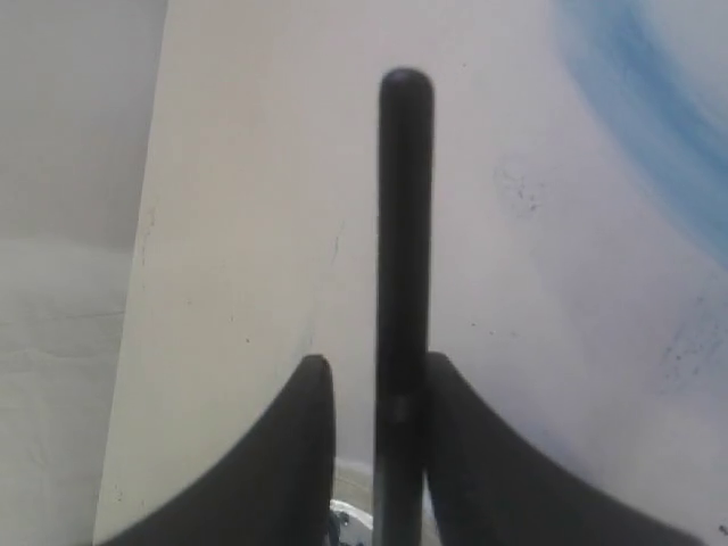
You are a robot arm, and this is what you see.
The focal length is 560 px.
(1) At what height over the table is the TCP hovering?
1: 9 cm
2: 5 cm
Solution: 2
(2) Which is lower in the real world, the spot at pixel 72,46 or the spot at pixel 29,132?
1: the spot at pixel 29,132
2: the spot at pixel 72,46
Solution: 2
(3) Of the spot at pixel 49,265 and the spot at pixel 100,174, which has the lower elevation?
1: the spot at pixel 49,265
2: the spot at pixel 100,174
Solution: 2
